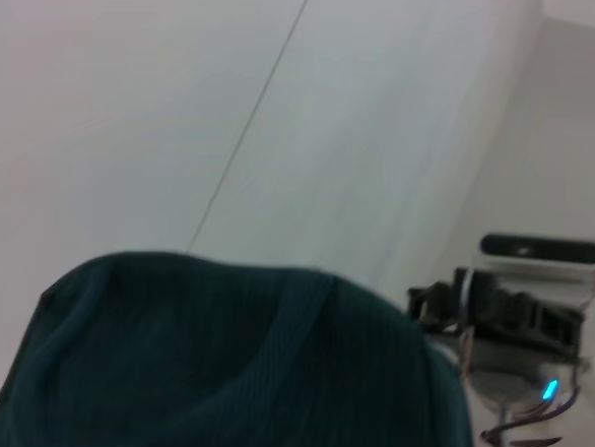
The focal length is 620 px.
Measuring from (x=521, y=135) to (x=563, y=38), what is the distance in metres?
0.298

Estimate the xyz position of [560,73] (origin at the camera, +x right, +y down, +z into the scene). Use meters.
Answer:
(0.704, -0.401, 1.694)

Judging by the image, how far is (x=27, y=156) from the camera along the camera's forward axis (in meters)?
0.494

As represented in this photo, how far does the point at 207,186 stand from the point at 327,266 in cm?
39.9

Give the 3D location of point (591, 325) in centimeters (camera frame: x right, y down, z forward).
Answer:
(70.2, 24.5, 151.3)

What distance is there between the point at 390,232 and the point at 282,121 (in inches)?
21.14

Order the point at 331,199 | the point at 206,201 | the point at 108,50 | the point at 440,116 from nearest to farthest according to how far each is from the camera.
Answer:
the point at 108,50 → the point at 206,201 → the point at 331,199 → the point at 440,116

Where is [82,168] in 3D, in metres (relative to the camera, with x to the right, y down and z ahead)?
(-0.189, -0.049, 0.542)

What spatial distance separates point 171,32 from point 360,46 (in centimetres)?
38.4

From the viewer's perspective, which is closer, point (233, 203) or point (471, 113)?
point (233, 203)

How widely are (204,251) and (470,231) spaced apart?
3.518ft

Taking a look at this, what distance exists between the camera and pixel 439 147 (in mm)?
1340

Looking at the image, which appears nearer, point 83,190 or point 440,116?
point 83,190

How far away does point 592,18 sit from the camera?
1698 millimetres

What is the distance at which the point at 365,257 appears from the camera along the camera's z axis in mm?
1181

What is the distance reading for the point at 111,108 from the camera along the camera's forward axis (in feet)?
1.792

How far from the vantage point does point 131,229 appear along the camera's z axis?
62.0 cm

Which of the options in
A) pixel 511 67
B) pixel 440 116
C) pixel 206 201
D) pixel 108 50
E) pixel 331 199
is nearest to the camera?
pixel 108 50

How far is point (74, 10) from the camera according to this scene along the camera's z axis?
1.592 ft

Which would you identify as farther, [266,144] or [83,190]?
[266,144]

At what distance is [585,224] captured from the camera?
157.6 cm

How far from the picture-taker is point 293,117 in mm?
801

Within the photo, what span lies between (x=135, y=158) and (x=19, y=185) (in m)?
0.121
